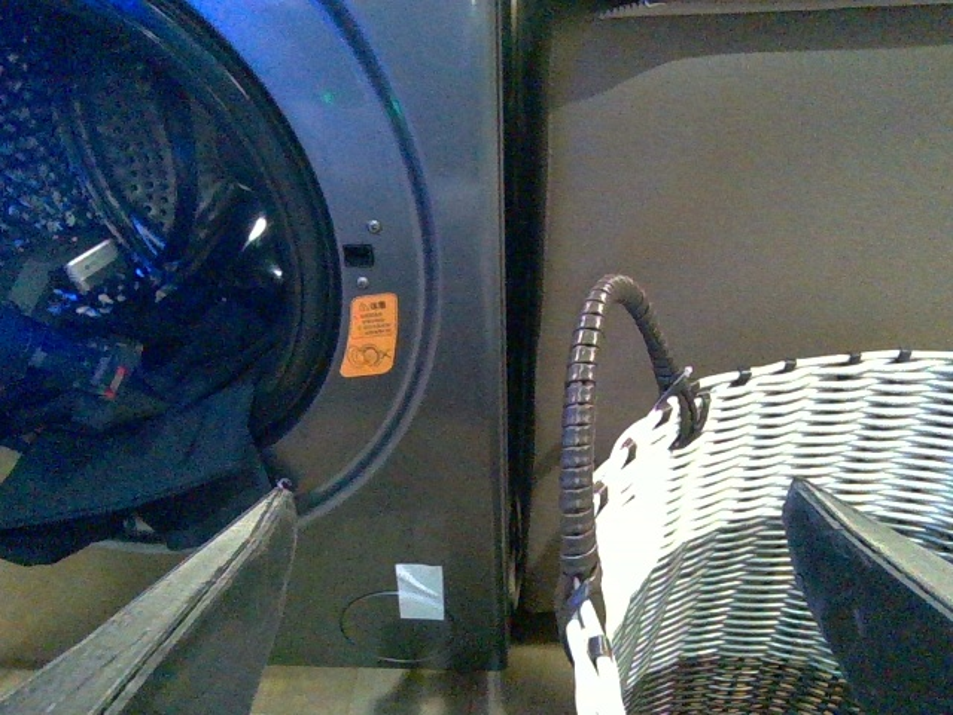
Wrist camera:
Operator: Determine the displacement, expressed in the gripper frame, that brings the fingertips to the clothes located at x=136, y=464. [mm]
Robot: In the gripper's own frame, the offset from the fingertips to the clothes located at x=136, y=464 is 255 millimeters to the left, 205 millimeters down and 255 millimeters forward.
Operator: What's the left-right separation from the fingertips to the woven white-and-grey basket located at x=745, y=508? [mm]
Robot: It's 162 millimeters to the right.
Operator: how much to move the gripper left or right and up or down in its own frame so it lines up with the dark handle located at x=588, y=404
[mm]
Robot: You'd move 29 millimeters to the right and 42 millimeters down.
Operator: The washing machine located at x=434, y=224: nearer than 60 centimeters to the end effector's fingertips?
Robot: Yes
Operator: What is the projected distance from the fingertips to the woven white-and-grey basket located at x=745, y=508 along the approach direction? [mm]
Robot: 204 millimeters.
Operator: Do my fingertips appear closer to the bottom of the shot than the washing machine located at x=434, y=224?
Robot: Yes.
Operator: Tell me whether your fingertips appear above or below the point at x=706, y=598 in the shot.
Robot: In the shot, the fingertips are above the point at x=706, y=598.
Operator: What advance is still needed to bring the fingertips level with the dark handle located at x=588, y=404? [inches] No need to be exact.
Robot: About 4 inches.
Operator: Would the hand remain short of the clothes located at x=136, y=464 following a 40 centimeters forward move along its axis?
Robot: No
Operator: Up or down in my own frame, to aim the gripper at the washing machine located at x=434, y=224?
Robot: It's down.
